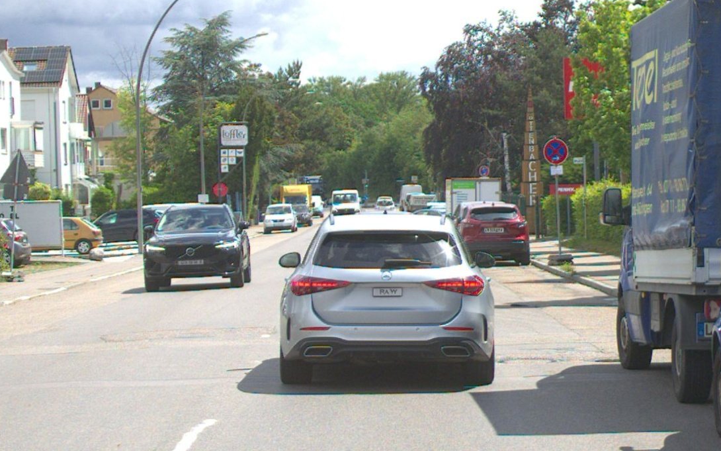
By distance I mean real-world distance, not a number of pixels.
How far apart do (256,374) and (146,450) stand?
20.4ft

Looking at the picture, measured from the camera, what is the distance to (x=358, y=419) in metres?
16.2

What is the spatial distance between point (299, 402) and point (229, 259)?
25.8 metres

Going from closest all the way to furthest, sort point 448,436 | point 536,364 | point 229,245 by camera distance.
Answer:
point 448,436, point 536,364, point 229,245

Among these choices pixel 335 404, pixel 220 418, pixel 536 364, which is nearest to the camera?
pixel 220 418

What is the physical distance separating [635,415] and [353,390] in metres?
3.14

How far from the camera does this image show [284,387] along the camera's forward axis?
62.4ft

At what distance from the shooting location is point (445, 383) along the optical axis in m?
19.6

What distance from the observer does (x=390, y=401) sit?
1767 cm

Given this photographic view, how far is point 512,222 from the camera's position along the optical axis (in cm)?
5721

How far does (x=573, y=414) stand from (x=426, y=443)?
87.7 inches

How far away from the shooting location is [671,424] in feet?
51.4

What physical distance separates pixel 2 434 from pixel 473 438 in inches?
131

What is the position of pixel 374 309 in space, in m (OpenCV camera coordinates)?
(0.11, 0.66, 17.97)

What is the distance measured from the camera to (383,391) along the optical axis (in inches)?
738

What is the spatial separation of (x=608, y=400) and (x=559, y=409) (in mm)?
679

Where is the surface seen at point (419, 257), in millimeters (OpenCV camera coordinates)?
(484, 255, 18439)

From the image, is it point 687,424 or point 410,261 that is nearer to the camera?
point 687,424

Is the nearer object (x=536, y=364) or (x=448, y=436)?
(x=448, y=436)

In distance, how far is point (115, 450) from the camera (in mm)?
14483

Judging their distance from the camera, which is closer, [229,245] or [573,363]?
[573,363]

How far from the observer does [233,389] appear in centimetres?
1901

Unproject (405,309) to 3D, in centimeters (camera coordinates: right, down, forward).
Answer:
(35, 66, 1795)
